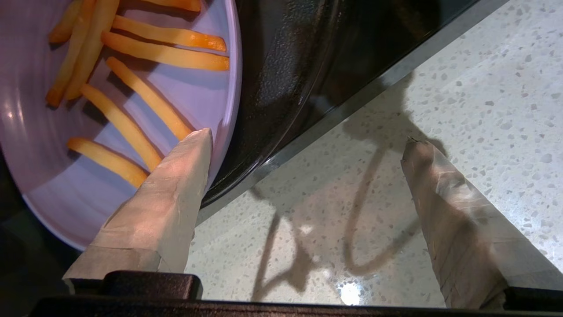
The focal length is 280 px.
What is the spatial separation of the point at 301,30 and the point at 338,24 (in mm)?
17

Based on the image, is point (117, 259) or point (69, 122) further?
point (69, 122)

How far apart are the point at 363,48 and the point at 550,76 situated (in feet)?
0.323

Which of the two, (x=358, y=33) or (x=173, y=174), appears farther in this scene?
(x=358, y=33)

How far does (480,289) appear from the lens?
7.1 cm

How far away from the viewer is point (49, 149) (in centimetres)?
18.1

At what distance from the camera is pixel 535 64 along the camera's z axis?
0.143m

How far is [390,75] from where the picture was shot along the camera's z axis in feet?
0.453

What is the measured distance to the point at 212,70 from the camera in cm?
15.0

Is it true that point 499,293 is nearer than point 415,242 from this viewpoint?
Yes

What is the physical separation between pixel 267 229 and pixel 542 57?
0.189 metres

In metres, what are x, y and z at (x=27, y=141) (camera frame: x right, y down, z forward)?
(-0.162, -0.011, 0.178)

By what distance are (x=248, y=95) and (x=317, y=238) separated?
0.107m

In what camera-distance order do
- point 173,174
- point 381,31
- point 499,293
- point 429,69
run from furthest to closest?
point 429,69, point 381,31, point 173,174, point 499,293

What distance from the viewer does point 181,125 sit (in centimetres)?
15.0

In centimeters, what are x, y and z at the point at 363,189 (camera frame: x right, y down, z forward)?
(5.1, 2.0, 18.0)

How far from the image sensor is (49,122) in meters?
0.183

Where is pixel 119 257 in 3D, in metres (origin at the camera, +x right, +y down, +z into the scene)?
(-0.039, 0.024, 0.067)

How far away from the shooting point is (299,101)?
0.141 m

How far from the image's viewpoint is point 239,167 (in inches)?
6.09

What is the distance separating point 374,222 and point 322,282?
56 millimetres

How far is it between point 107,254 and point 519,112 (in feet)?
0.619

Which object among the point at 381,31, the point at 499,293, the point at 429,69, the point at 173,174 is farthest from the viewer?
the point at 429,69
